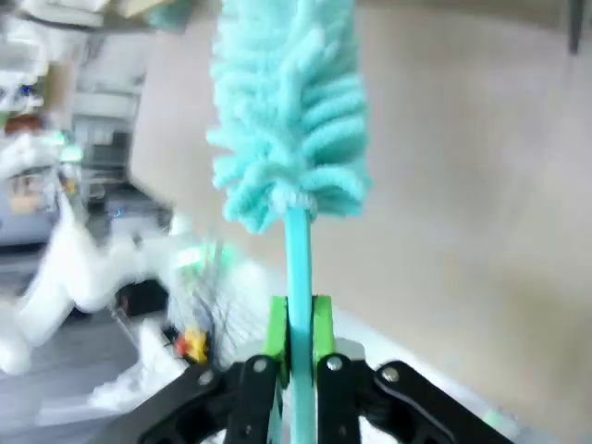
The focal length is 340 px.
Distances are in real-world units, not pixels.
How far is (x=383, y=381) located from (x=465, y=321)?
1.035 feet

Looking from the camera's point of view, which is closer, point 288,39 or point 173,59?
point 288,39

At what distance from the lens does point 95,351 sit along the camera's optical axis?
3.426m

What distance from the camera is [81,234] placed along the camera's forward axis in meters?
0.725

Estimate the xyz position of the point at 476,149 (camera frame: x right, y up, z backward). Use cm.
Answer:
(20.1, 8.7, -32.6)

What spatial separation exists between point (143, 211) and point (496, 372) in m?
2.508

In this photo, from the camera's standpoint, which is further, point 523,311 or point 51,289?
point 51,289

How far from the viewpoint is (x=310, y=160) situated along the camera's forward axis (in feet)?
0.447

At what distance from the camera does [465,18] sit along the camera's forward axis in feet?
1.005

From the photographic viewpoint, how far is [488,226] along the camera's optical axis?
32.6 cm

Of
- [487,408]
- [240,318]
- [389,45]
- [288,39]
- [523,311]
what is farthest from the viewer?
[240,318]

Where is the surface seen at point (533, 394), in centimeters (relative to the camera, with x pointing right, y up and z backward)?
(28.3, -19.8, -28.8)

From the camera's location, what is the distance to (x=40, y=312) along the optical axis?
653mm

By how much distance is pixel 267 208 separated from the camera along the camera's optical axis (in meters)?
0.144

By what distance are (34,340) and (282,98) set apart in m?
0.929

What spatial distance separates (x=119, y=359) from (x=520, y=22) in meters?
4.541

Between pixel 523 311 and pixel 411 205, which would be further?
pixel 411 205

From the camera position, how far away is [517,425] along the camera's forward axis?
0.399 metres

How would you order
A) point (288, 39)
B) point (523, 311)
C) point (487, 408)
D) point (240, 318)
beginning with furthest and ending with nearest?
point (240, 318), point (487, 408), point (523, 311), point (288, 39)

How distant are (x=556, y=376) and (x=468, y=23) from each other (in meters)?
0.427

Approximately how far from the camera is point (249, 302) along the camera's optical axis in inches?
32.07

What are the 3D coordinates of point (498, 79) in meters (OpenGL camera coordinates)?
(0.225, 0.166, -0.297)

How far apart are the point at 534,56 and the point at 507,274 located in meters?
0.246
